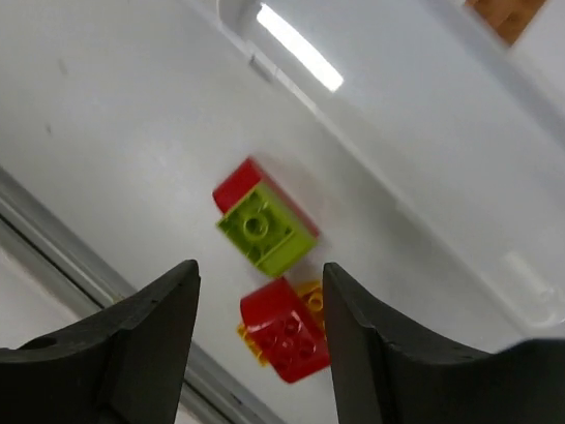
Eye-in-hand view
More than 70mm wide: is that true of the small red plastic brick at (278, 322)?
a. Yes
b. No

b.

